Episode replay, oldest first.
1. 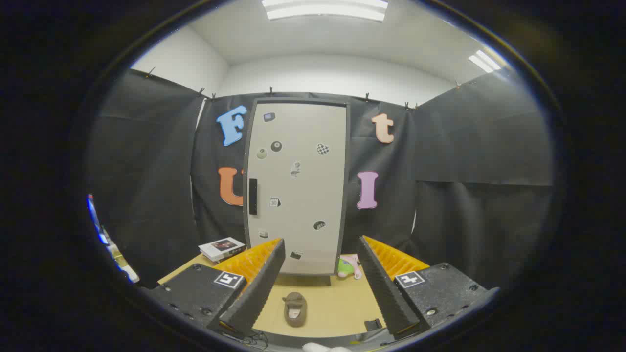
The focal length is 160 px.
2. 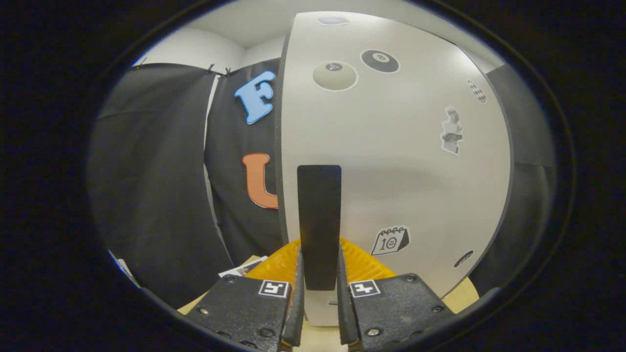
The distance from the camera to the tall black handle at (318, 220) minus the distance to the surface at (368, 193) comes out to -38 millimeters.
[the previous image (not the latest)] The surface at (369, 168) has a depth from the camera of 1148 millimeters.
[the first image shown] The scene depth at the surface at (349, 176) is 1138 millimeters.
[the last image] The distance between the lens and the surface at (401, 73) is 131 millimeters.
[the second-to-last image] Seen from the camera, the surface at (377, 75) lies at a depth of 1187 millimeters.
